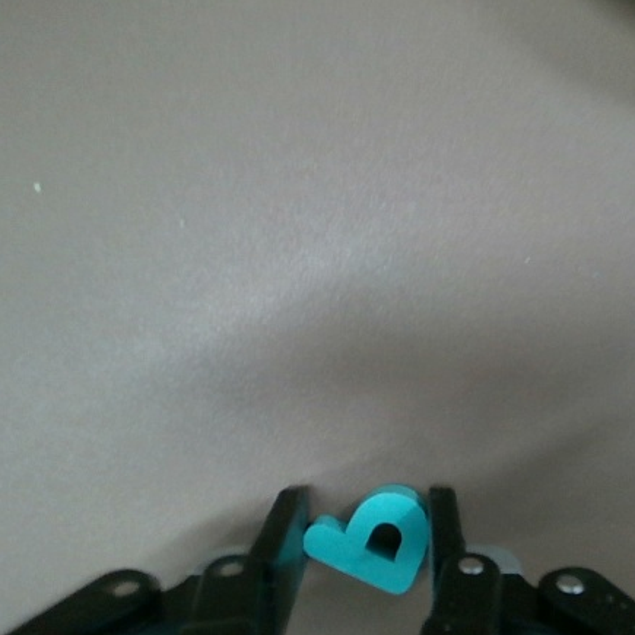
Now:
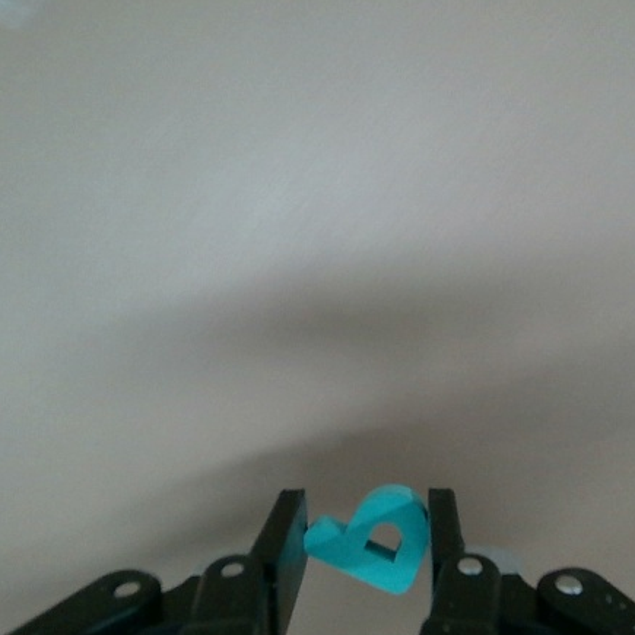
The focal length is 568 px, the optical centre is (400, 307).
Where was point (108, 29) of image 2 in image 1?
out of view
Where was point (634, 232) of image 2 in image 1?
[350, 469]
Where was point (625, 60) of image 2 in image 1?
[286, 241]
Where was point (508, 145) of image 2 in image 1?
[144, 388]
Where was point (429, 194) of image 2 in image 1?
[47, 477]
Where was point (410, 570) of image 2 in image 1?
moved
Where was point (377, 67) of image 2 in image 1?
out of view
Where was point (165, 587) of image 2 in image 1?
on the gripper
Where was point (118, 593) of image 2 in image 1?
on the gripper
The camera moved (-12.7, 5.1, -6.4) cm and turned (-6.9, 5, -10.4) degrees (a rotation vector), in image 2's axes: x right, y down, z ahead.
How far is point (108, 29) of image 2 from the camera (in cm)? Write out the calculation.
Same point in image 1: out of view, so can't triangulate
Depth ≈ 19.5 cm
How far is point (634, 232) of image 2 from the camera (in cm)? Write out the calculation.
Same point in image 1: (350, 469)
Lens distortion: small
With the camera's turn undone = (350, 469) rotated by (6.9, -5, 10.4) degrees = (280, 383)
Disparity in x = 280 - 634 = -354 px
Pixels from centre = 280 - 400 = -120 px
Depth = (focal length × move right - pixels from centre × move ahead) / disparity = (568 × (-12.7) - (-120) × (-6.4)) / (-354) = (-7213.6 - 768) / (-354) = -7981.6 / (-354) = 22.5 cm
